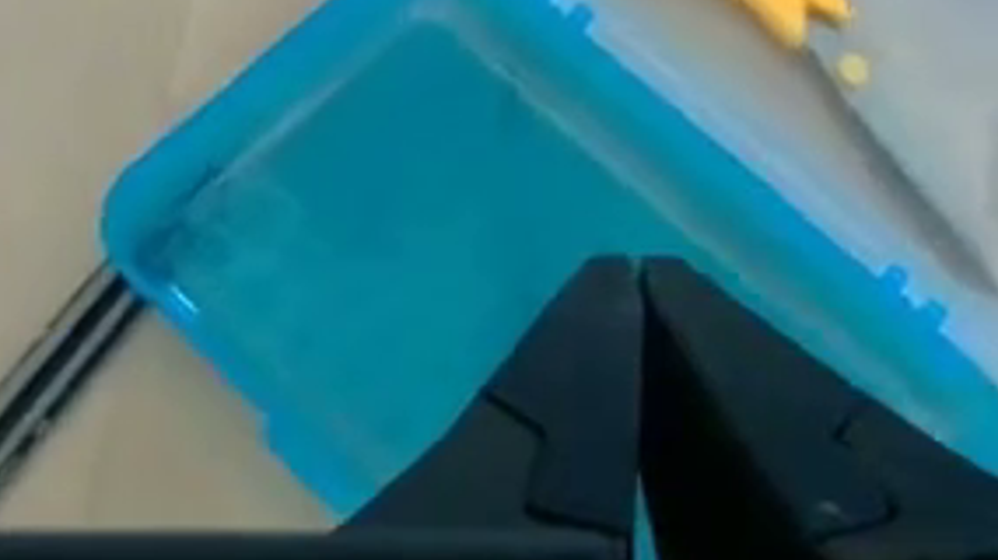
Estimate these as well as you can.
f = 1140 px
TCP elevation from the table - 7.9 inches.
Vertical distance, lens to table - 12.0 inches.
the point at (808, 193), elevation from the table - 0.0 inches.
